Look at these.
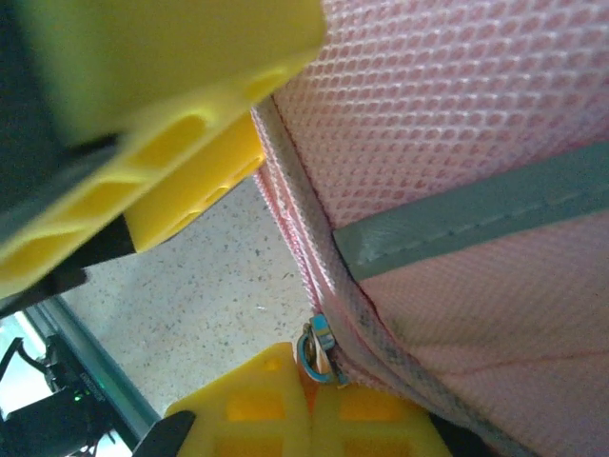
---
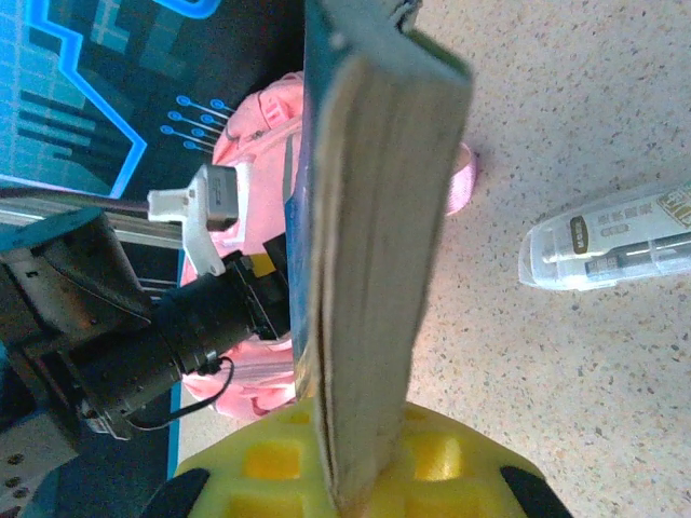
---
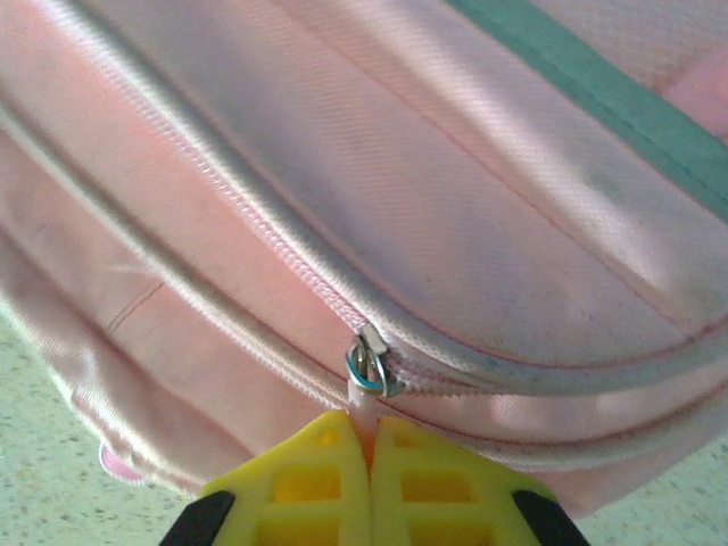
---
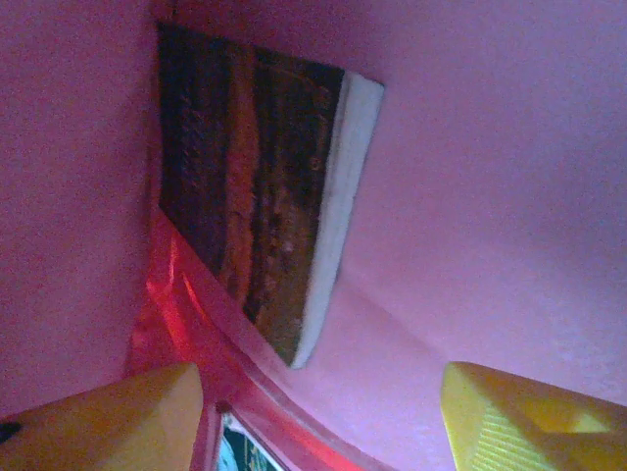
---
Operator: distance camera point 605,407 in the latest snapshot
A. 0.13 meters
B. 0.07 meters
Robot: B.
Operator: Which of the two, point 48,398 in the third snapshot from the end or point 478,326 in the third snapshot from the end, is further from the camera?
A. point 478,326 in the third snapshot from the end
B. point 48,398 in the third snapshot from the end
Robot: A.
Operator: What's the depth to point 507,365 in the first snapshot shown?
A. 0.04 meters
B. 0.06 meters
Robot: B.
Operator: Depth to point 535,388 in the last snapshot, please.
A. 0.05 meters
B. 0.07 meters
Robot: B.
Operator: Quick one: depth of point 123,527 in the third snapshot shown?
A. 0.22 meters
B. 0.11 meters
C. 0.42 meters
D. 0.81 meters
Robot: A.
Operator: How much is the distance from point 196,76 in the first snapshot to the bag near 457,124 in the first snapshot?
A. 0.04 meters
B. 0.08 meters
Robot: A.
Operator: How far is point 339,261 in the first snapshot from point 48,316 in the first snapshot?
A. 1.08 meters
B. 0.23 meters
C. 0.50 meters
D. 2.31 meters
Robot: C.
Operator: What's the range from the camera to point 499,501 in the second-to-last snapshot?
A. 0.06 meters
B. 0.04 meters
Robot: A.
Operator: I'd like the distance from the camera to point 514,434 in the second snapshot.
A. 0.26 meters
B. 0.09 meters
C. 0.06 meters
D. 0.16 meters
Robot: A.
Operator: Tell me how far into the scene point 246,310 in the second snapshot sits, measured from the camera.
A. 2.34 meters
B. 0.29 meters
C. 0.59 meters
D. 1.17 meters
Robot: B.
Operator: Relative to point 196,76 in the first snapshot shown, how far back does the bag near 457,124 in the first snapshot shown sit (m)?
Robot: 0.02 meters.
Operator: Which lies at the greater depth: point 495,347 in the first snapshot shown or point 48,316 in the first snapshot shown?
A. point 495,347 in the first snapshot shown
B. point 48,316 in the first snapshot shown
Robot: B.
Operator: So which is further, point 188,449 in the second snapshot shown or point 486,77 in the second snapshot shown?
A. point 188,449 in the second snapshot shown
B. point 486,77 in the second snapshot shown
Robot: A.
